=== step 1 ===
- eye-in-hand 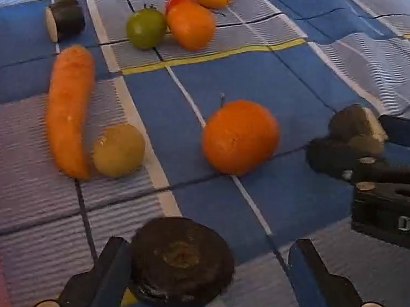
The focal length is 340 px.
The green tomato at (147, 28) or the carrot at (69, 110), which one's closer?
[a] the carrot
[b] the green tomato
a
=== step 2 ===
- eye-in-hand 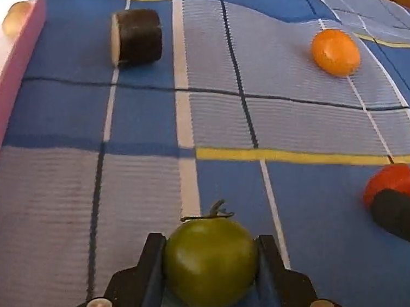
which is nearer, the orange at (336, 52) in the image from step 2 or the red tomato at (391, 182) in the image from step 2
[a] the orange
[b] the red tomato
b
